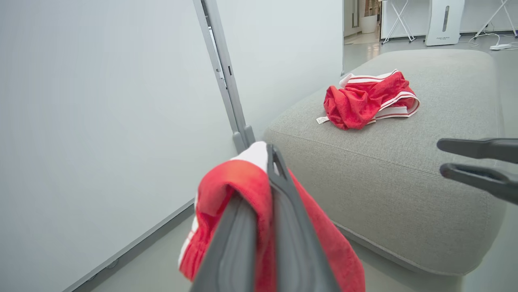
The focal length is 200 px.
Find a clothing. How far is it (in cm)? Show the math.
Position in the image: (373, 97)
Endpoints: (325, 108), (409, 88)
Size in pixels = sqrt((409 - 325)^2 + (108 - 88)^2) = 86 px
True size ≈ 18.8 cm
Depth = focal length * true size / size in pixels = 200 * 18.8 / 86 = 43.7 cm
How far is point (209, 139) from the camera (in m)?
0.770
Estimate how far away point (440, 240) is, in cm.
34.1
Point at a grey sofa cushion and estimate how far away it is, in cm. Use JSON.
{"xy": [419, 217], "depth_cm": 35.1}
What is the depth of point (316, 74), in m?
1.178
